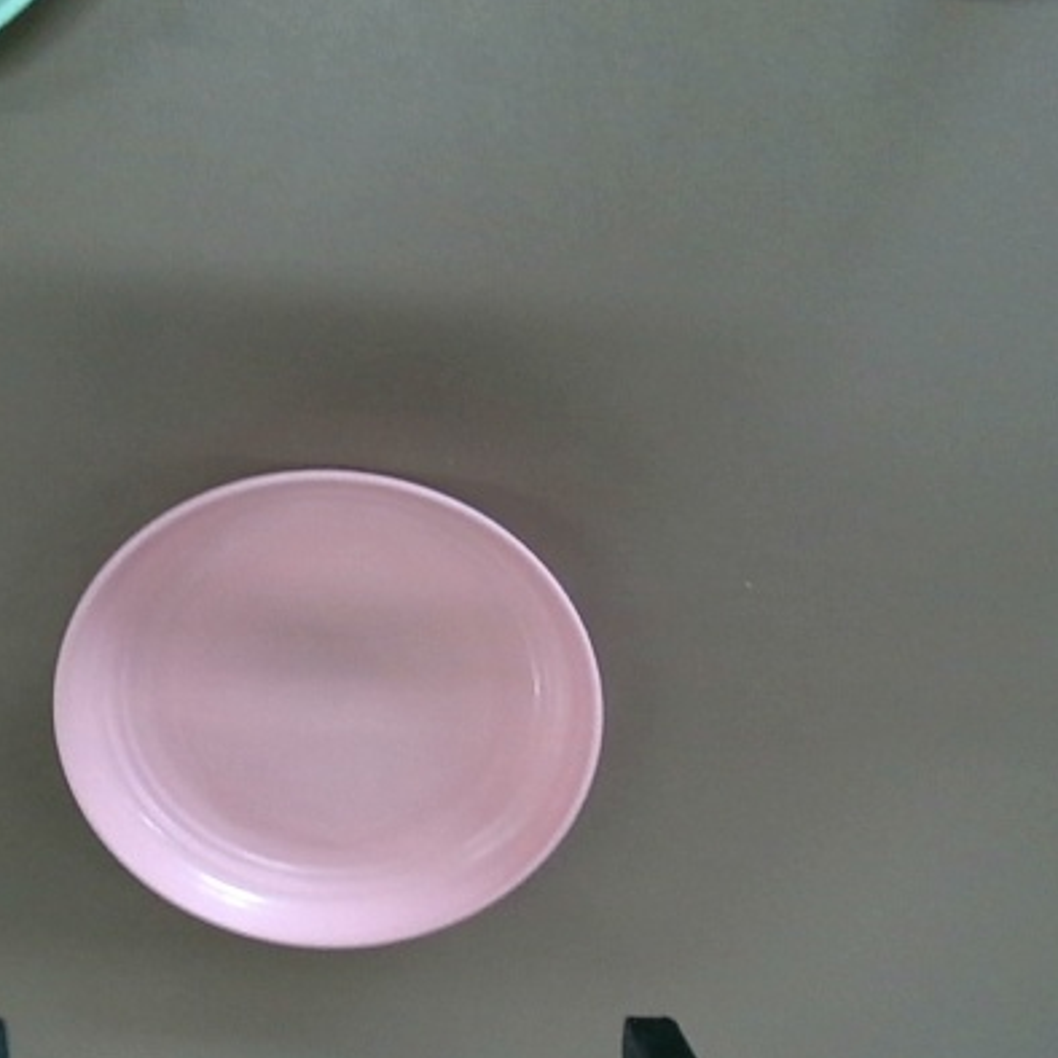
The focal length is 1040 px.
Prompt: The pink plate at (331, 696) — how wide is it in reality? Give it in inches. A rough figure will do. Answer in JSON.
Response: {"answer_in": 8}

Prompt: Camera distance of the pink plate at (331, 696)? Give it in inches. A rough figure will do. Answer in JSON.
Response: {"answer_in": 16}

